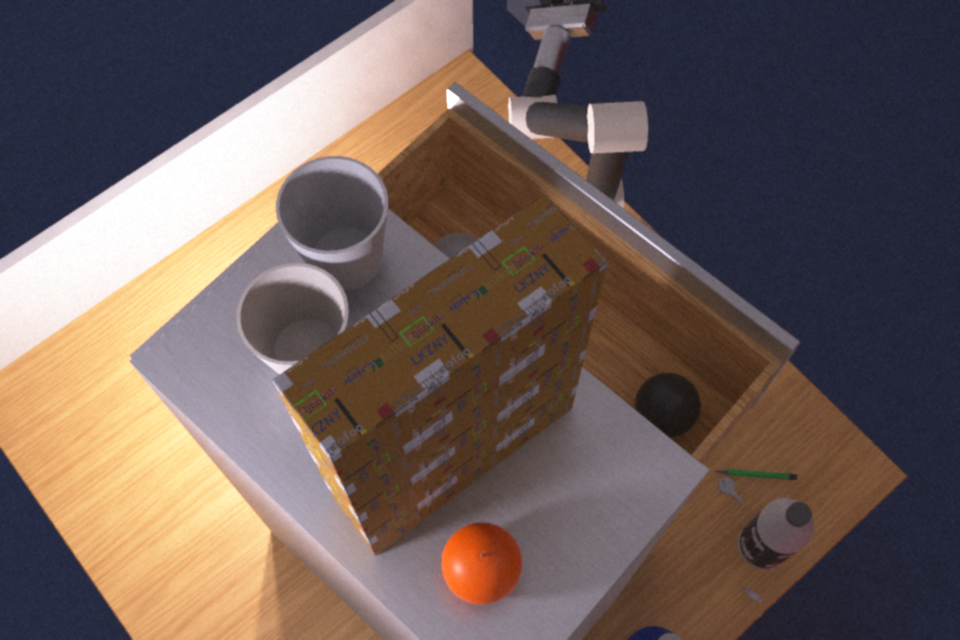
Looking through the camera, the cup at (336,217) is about ninety-five centimetres away.
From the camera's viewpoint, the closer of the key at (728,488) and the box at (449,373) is the box.
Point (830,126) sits two hundred sixty-five centimetres from the camera.
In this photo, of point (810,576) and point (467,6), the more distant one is point (810,576).
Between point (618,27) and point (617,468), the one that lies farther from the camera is point (618,27).
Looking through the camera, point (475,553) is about eighty centimetres away.
